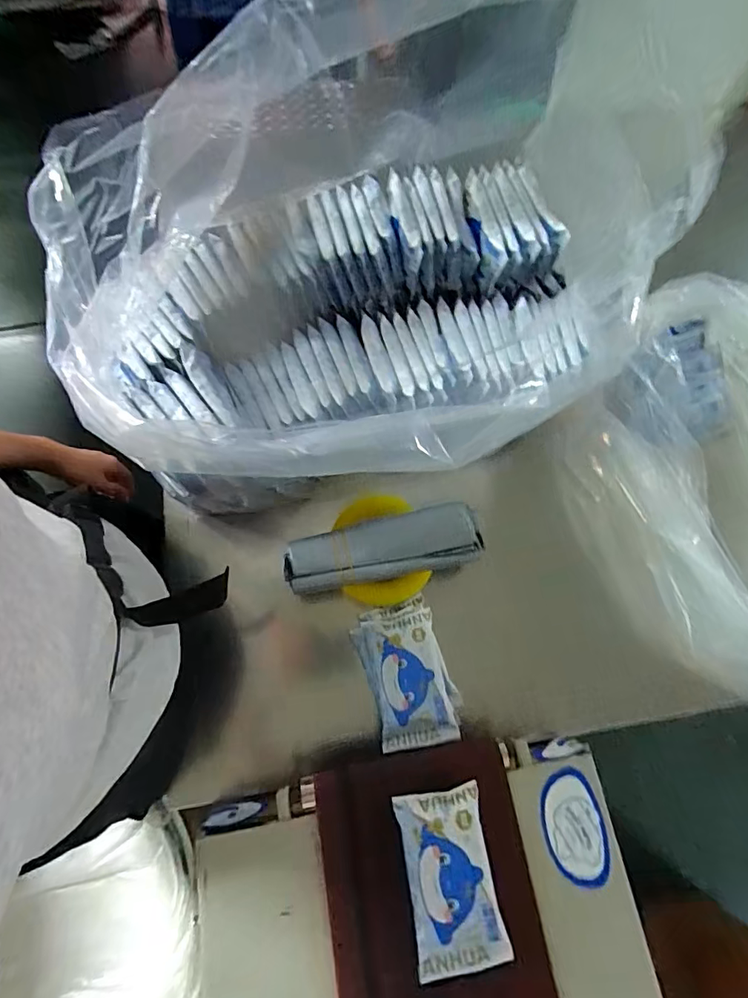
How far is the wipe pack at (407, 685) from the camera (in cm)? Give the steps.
Opposite edges: (390, 610), (426, 748)
Physical size ≈ 16.5 cm
Size in pixels = √((426 − 390)² + (748 − 610)²) = 143 px
Focal length ≈ 470 px
Depth = focal length × physical size ÷ size in pixels = 470 × 16.5 ÷ 143 = 54.2 cm
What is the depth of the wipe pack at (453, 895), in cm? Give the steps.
Opposite edges: (428, 793), (467, 975)
Physical size ≈ 17.8 cm
Size in pixels = √((467 − 428)² + (975 − 793)²) = 186 px
Depth = focal length × physical size ÷ size in pixels = 470 × 17.8 ÷ 186 = 45.0 cm
